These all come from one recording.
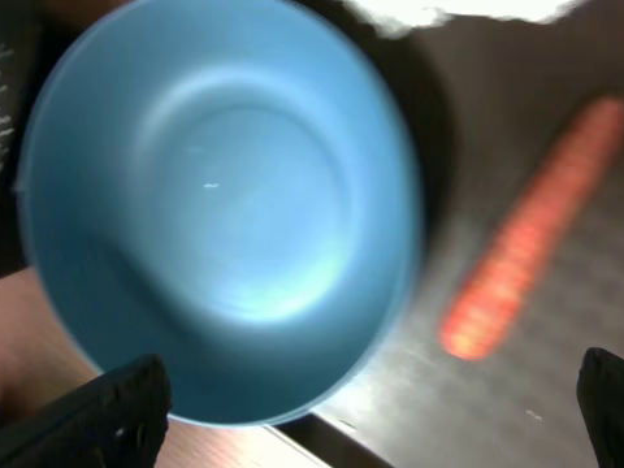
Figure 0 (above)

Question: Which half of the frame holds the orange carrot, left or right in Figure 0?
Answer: Right.

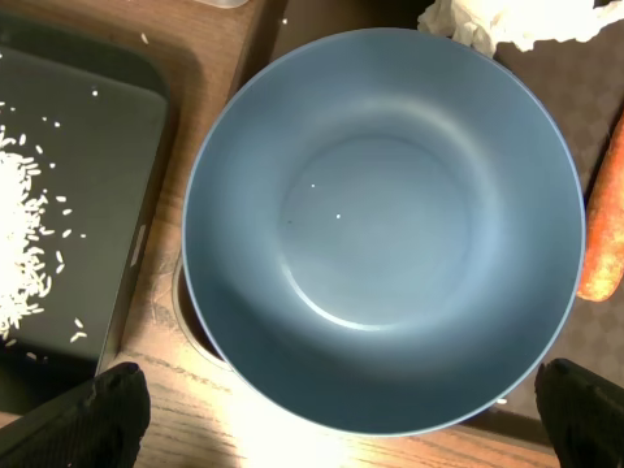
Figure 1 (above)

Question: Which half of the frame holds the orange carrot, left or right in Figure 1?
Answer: Right.

